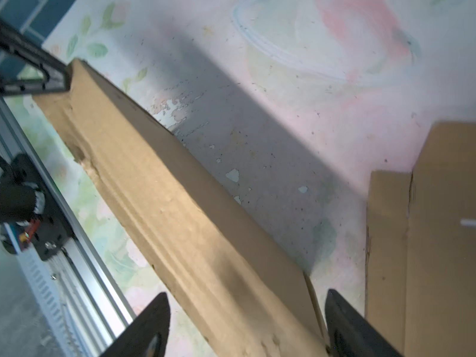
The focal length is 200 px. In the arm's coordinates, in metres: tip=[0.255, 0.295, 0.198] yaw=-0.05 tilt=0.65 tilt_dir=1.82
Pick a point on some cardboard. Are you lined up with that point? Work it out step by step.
Cardboard: at (238, 286)
Spot straight below the gripper: (250, 286)
Error right in the picture ≈ -0.007 m
Error up in the picture ≈ 0.000 m
Picture right, in the arm's axes = (cos(yaw), sin(yaw)) = (cos(-0.05), sin(-0.05)) = (0.999, -0.050)
Picture up, in the arm's axes = (-sin(yaw), cos(yaw)) = (0.050, 0.999)
Move = error right · picture right + error up · picture up = -0.007 · (0.999, -0.050) + 0.000 · (0.050, 0.999) = (-0.007, 0.000) m
New position = tip + move = (0.255, 0.295) + (-0.007, 0.000) = (0.248, 0.295) m
Length of the move = √((-0.007)² + 0.000²) = 0.007 m
Lined up (within 0.02 m)? 0.007 < 0.02, so yes
